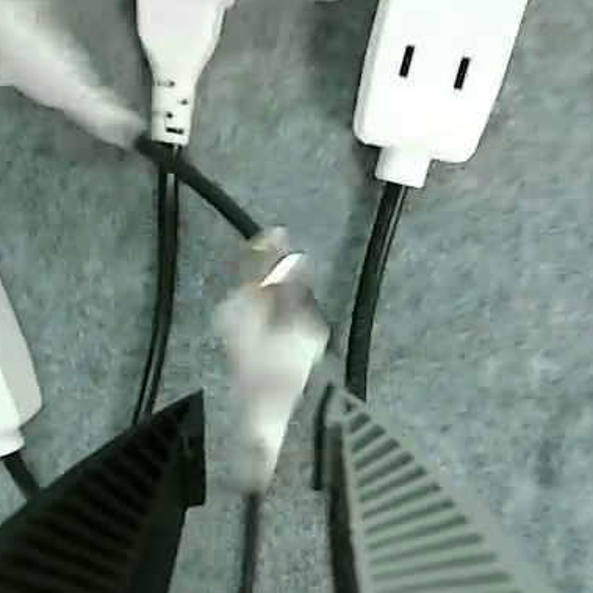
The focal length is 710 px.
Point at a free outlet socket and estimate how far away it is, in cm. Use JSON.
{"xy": [451, 36], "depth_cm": 15.3}
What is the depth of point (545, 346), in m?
0.179
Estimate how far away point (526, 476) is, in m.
0.183
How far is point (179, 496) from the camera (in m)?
0.118
